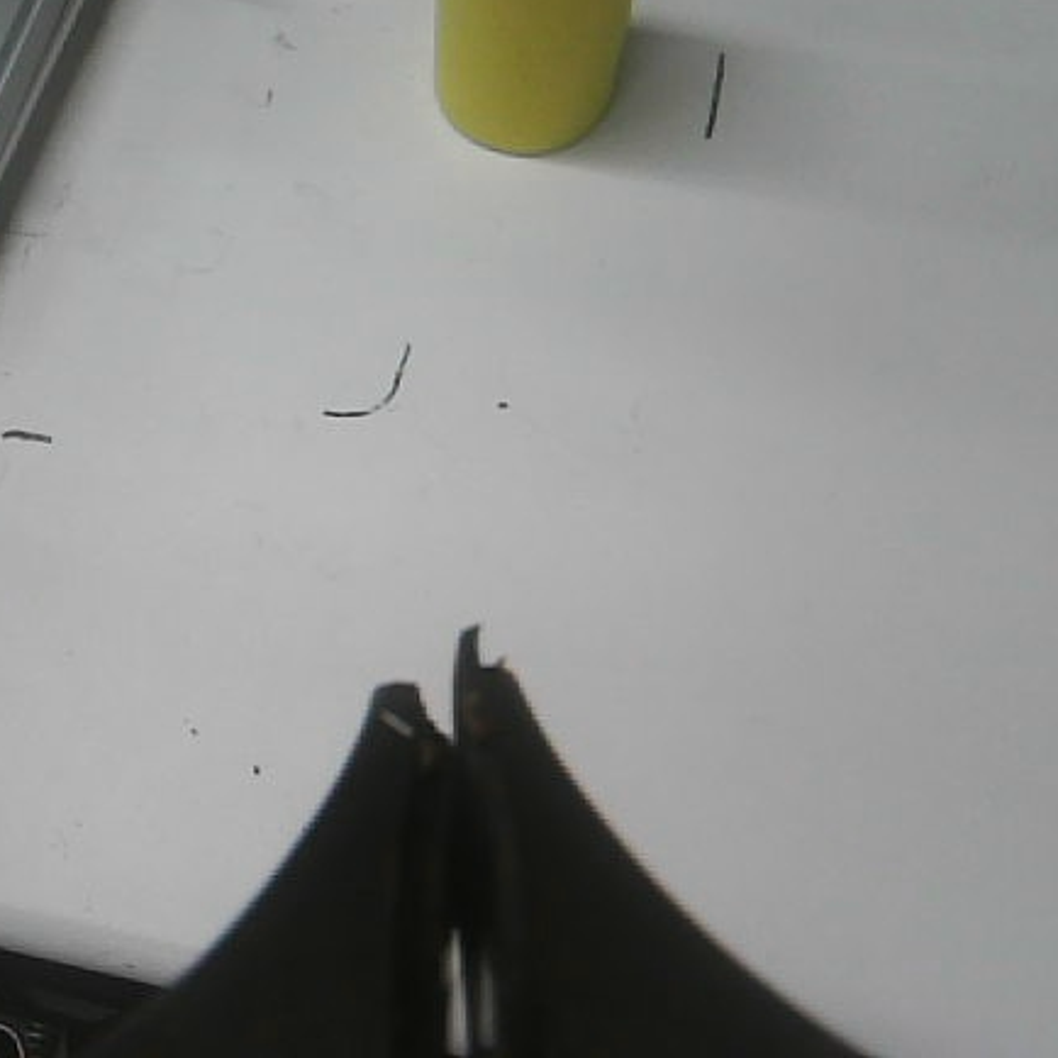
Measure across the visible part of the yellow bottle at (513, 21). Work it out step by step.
Real size ≈ 5.9 cm
Endpoints: (437, 21), (630, 21)
Size in pixels = 630 - 437 = 193 px
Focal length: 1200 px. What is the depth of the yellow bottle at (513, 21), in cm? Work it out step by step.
Distance from the camera = focal length · real size / size in pixels = 1200 · 5.9 / 193 = 36.7 cm
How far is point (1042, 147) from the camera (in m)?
0.419
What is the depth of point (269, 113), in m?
0.422
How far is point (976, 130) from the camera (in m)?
0.421
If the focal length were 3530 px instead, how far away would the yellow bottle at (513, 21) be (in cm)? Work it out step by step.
Distance from the camera = focal length · real size / size in pixels = 3530 · 5.9 / 193 = 107.9 cm
